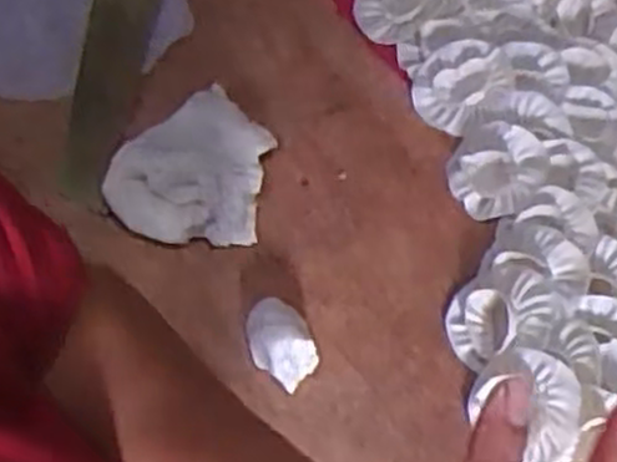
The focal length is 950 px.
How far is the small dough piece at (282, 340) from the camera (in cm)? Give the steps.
Endpoints: (249, 312), (312, 374)
Physical size ~ 5.7 cm
Size in pixels = sqrt((312 - 249)**2 + (374 - 312)**2) = 88 px
Depth = focal length * physical size / size in pixels = 950 * 5.7 / 88 = 61.5 cm
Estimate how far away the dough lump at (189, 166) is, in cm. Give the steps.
Endpoints: (104, 178), (263, 177)
Physical size ~ 10.9 cm
Size in pixels = sqrt((263 - 104)**2 + (178 - 177)**2) = 159 px
Depth = focal length * physical size / size in pixels = 950 * 10.9 / 159 = 65.1 cm
